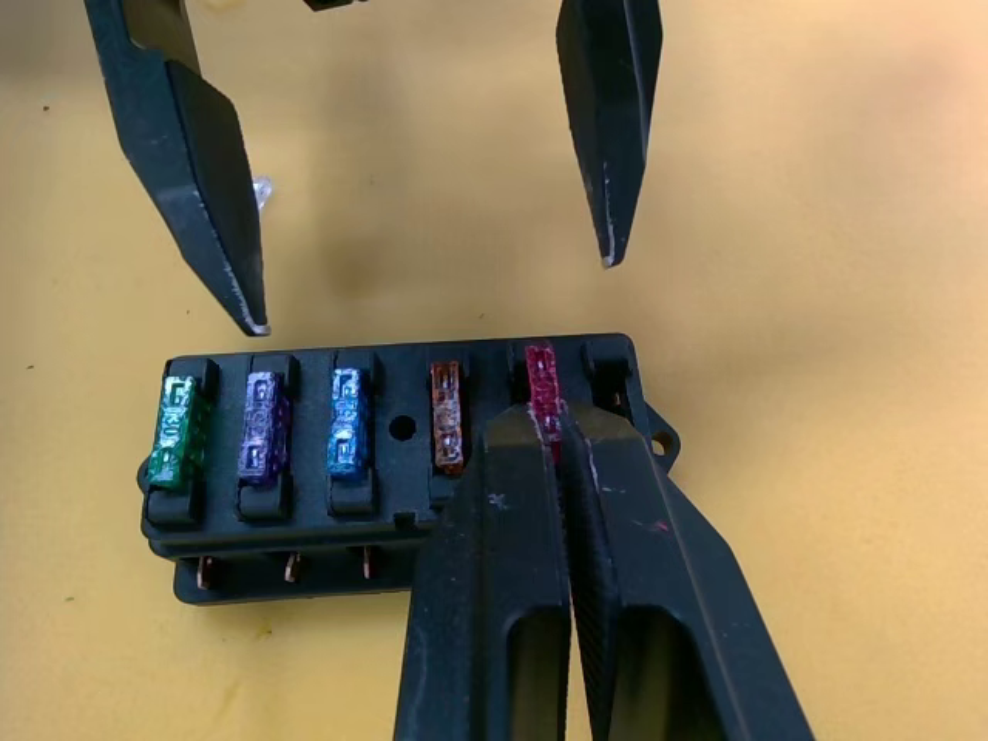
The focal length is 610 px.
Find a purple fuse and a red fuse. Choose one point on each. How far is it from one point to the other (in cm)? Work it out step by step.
Purple fuse: pixel (263, 462), depth: about 10.4 cm
Red fuse: pixel (448, 412), depth: about 11.4 cm
Difference in the image plane: about 3.2 cm
Depth difference = 11.4 - 10.4 = 1.0 cm
Straight-line distance = sqrt(difference in the image plane^2 + depth difference^2) = sqrt(3.2^2 + 1.0^2) = 3.4 cm
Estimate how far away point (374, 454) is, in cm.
11.1
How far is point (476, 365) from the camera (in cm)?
12.3
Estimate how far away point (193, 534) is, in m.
0.105
